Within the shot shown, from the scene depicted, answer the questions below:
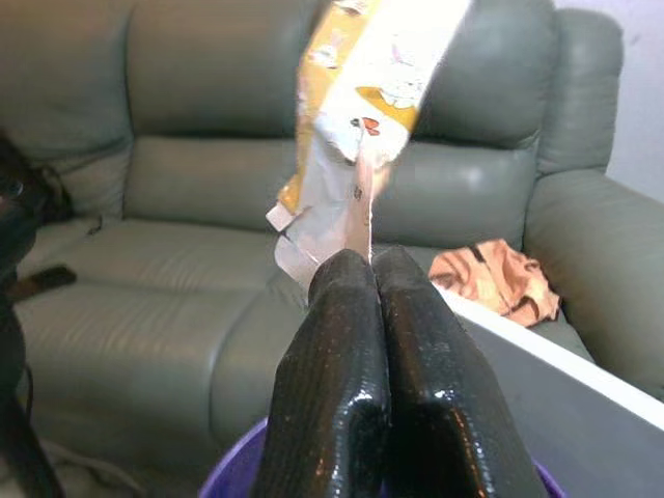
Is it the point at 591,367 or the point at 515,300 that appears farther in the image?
the point at 515,300

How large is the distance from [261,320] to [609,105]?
0.876 m

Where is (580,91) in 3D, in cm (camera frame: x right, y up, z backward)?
(54.6, 33.3, -90.8)

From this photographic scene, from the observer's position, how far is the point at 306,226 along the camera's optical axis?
0.167m

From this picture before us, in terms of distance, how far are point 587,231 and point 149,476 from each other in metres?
0.978

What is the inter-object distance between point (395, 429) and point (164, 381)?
2.248 feet

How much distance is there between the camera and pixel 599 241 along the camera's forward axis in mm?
745

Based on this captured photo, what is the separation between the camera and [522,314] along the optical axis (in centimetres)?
70.1

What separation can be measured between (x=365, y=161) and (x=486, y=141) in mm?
882

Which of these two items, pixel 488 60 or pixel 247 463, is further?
pixel 488 60

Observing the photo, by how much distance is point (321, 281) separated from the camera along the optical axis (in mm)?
81

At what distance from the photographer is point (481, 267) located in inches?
31.64

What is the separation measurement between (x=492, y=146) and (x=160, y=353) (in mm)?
795

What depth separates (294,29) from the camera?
0.964 m

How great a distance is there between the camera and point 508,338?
369mm

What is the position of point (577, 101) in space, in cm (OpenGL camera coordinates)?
(53.9, 31.3, -90.9)

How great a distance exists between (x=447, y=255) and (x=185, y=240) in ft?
1.931

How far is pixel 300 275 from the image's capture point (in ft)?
0.562

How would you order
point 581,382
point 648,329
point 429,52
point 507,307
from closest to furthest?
point 429,52 < point 581,382 < point 648,329 < point 507,307

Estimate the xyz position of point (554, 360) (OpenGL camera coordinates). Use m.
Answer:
(0.185, -0.096, -0.345)

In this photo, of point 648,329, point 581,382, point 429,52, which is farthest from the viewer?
point 648,329

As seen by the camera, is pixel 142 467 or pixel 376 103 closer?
pixel 376 103

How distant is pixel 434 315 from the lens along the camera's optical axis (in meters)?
0.066
